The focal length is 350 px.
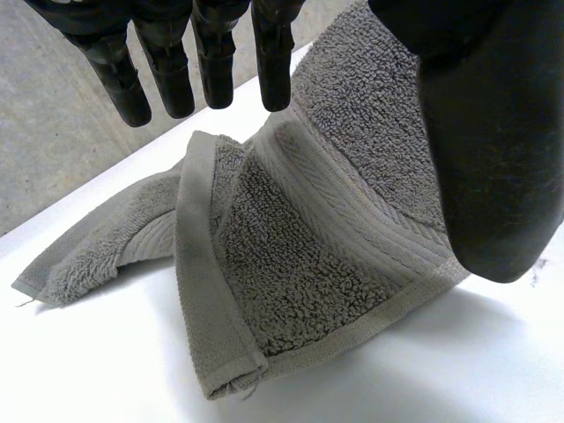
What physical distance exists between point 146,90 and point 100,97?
0.264 feet

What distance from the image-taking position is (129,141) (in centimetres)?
62.6

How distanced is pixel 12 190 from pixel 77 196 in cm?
9.3

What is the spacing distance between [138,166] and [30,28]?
255mm

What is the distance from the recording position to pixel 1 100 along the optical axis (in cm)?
50.7

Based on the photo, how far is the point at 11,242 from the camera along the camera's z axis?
485mm

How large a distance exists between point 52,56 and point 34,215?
0.825 ft

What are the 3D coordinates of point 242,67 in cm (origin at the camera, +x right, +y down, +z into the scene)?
(-8.6, -31.7, 74.3)

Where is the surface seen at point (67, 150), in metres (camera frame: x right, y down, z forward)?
(-0.356, -0.106, 0.567)

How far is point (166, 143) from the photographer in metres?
0.599

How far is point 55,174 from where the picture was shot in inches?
22.14

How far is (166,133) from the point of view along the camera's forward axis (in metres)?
0.647

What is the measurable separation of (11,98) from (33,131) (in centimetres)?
5.3

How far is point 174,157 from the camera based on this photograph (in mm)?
526

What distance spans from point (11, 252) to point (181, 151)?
26.5cm

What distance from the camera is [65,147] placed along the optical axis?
565 mm

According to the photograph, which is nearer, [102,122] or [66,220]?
[66,220]

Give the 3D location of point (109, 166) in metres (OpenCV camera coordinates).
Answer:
(-0.306, -0.084, 0.608)

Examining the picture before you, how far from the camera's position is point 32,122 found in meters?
0.533
